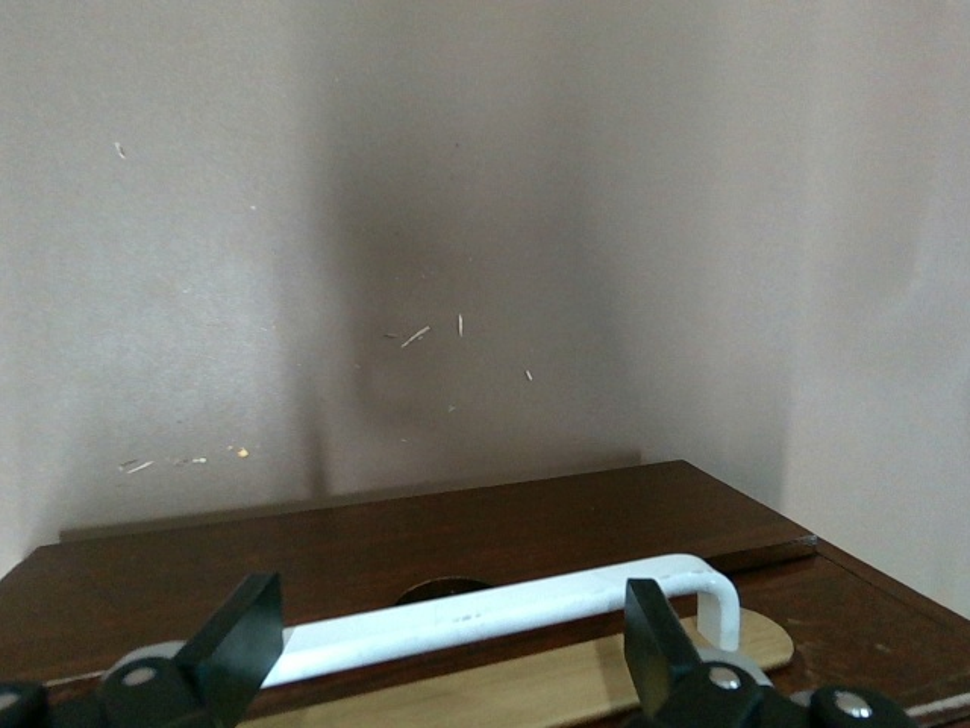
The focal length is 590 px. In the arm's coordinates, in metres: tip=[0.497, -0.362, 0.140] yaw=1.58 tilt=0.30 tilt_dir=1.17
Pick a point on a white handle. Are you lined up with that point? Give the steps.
White handle: at (502, 616)
Going straight down, the gripper lands at: (452, 592)
Gap right in the picture ≈ 0.013 m
Gap up in the picture ≈ -0.006 m
Picture right, in the arm's axes = (cos(yaw), sin(yaw)) = (cos(1.58), sin(1.58)) = (-0.009, 1.000)
Picture up, in the arm's axes = (-sin(yaw), cos(yaw)) = (-1.000, -0.009)
Move = gap right · picture right + gap up · picture up = 0.013 · (-0.009, 1.000) + (-0.006) · (-1.000, -0.009) = (0.006, 0.013) m
New position = tip + move = (0.497, -0.362) + (0.006, 0.013) = (0.503, -0.349) m
Length of the move = √(0.006² + 0.013²) = 0.014 m
Lined up (within 0.02 m)? 0.014 < 0.02, so yes
